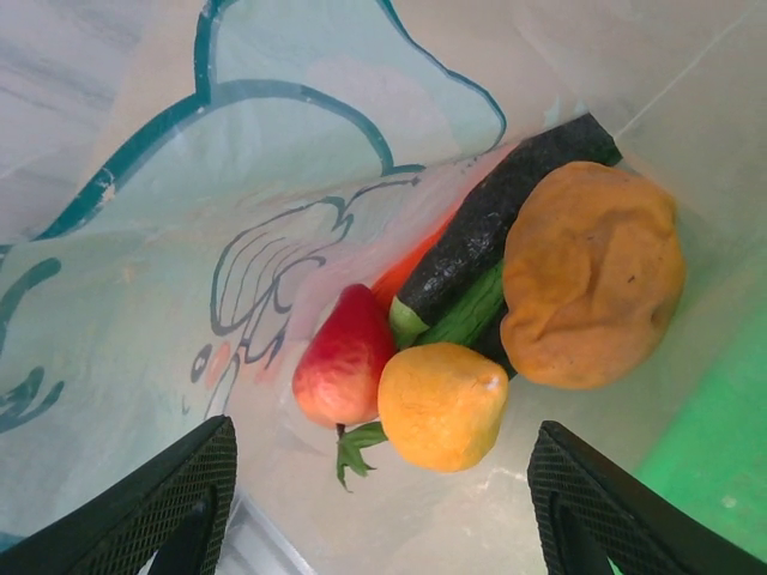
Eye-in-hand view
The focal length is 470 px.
To reach the small orange fruit seen at 444,394, the dark vegetable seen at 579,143 would have to move horizontally in the image, toward the left.
Considering only the image's vertical axis, the way the dark vegetable lies from the small orange fruit seen at 444,394 is up.
